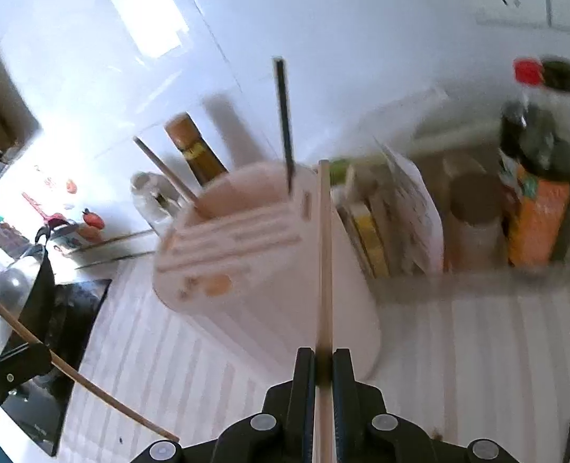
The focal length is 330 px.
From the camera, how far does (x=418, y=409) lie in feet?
0.85

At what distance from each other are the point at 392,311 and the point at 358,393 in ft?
0.91

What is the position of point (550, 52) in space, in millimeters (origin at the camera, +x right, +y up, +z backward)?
(263, 205, -219)

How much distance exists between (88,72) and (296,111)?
0.30 m

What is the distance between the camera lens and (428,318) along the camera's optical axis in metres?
0.32

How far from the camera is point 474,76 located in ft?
0.91

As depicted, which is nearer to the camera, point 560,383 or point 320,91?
point 560,383

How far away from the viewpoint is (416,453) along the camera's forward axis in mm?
57

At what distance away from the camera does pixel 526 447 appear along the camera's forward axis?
0.609ft

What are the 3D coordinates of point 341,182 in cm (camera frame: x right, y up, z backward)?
(5.6, 5.0, -32.2)

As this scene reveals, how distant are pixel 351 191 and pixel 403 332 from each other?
0.528 feet

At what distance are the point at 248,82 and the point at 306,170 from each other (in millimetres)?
178

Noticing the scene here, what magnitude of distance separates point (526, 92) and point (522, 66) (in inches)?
1.05

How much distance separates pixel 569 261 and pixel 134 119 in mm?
565

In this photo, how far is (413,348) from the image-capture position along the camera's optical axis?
0.31 meters

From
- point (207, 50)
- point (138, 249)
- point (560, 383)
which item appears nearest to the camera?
point (560, 383)

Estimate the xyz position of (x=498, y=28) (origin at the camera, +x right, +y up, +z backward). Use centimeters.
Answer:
(19.8, 21.4, -22.8)

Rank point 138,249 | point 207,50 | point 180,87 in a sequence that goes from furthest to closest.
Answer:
1. point 138,249
2. point 180,87
3. point 207,50

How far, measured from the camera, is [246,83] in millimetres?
349

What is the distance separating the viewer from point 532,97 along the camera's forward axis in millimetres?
218

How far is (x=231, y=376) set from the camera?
1.219 feet

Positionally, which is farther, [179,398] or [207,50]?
[179,398]

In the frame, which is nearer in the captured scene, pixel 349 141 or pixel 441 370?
pixel 441 370
